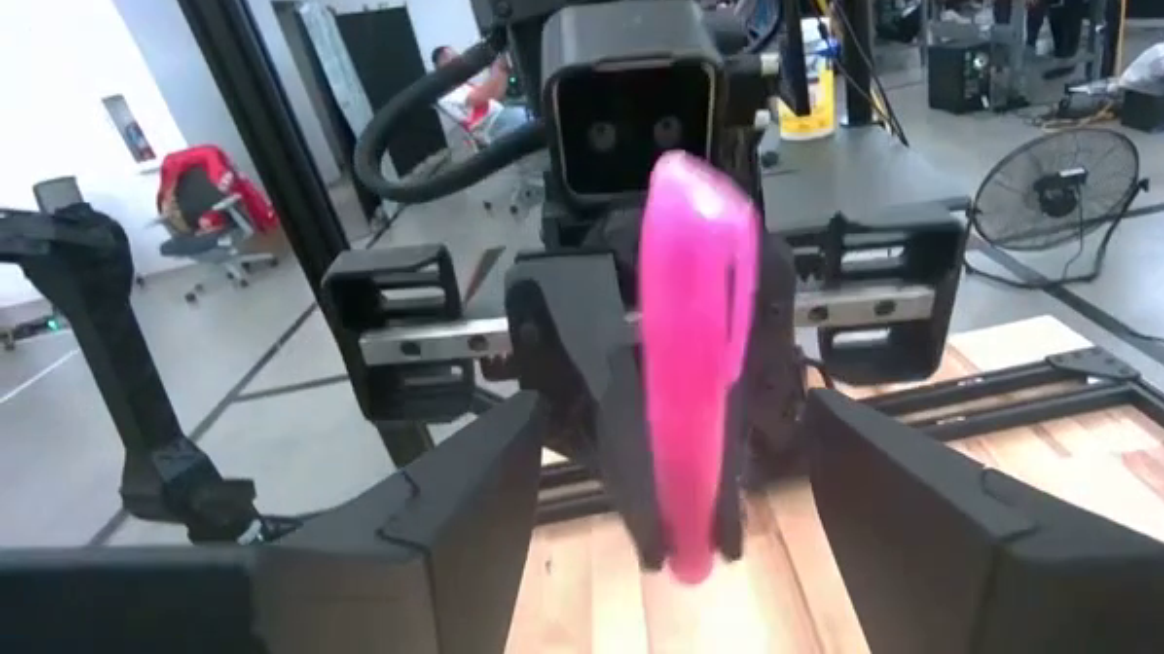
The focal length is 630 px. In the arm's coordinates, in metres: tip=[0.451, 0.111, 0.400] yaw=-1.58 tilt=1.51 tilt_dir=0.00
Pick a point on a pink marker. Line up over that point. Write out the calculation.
Pink marker: at (697, 226)
Spot straight below the gripper: (693, 487)
Error right in the picture ≈ 0.008 m
Error up in the picture ≈ -0.009 m (measured parallel to the ground, though from here the point appears above the landing spot)
Picture right, in the arm's axes = (cos(yaw), sin(yaw)) = (cos(-1.58), sin(-1.58)) = (-0.009, -1.000)
Picture up, in the arm's axes = (-sin(yaw), cos(yaw)) = (1.000, -0.009)
Move = error right · picture right + error up · picture up = 0.008 · (-0.009, -1.000) + (-0.009) · (1.000, -0.009) = (-0.009, -0.008) m
Target = tip + move = (0.451, 0.111) + (-0.009, -0.008) = (0.442, 0.103) m
Length of the move = √((-0.009)² + (-0.008)²) = 0.012 m
Lined up before moving (within 0.02 m)? 0.012 < 0.02, so yes
